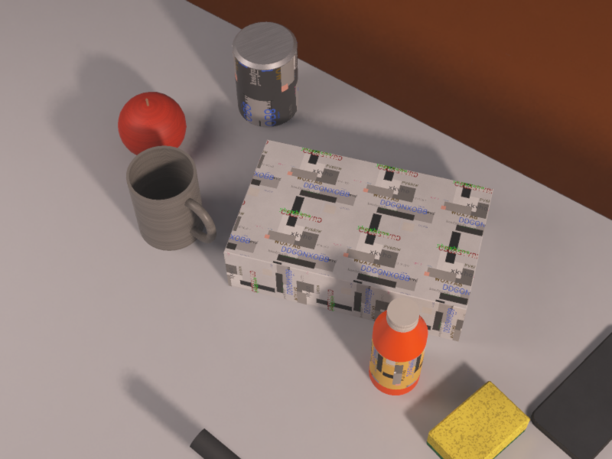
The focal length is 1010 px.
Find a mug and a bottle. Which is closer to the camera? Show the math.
Mug: at (175, 213), depth ≈ 107.0 cm
Bottle: at (398, 347), depth ≈ 94.9 cm
Depths: 94.9 < 107.0
Closer to the camera: bottle
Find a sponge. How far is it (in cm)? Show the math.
Pixel: (479, 426)
Opposite edges: (456, 407), (498, 453)
Span in pixels = √((498 − 456)² + (453 − 407)²) = 62 px
Physical span ≈ 5.8 cm
Distance from the camera = focal length × physical span ÷ span in pixels = 1010 × 5.8 ÷ 62 = 94.5 cm
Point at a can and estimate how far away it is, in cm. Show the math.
Pixel: (266, 73)
Opposite edges: (264, 22), (266, 127)
Span in pixels = √((266 − 264)² + (127 − 22)²) = 105 px
Physical span ≈ 12.5 cm
Distance from the camera = focal length × physical span ÷ span in pixels = 1010 × 12.5 ÷ 105 = 120.2 cm
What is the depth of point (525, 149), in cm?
226.7
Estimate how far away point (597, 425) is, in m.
1.000
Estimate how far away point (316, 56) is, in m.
2.426
